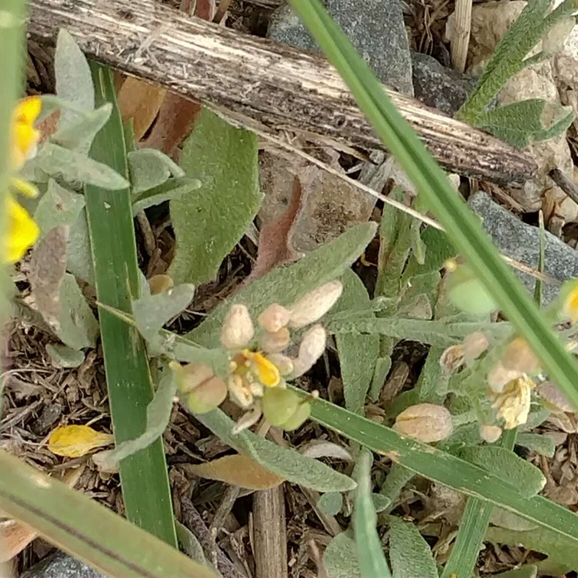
Prompt: What's the camera depth reading for the seed pod at 425,423? Reply in plain English.
Response: Somewhere near 137 mm.

Prompt: How far away does the green grass blade at 118,332 sit from the point where this was shot? Reply in plain English.
Response: 134 mm.

